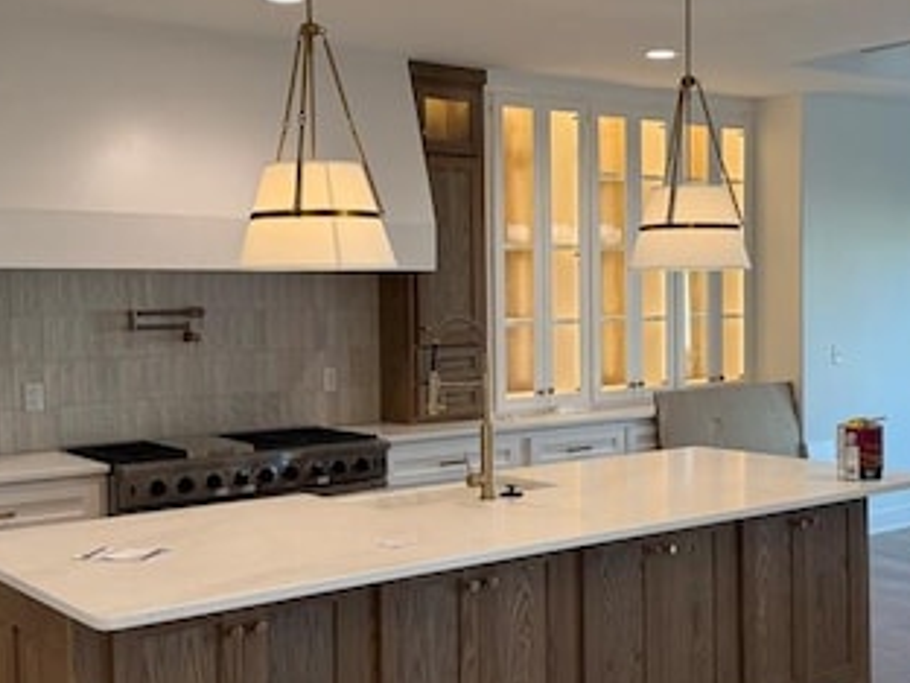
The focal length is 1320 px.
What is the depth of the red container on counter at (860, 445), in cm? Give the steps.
Edge pixels: (860, 416), (860, 481)
Real span ≈ 22.4 cm
Apparent span = 481 − 416 = 65 px
Distance = focal length × real span ÷ apparent span = 1320 × 22.4 ÷ 65 = 454.9 cm
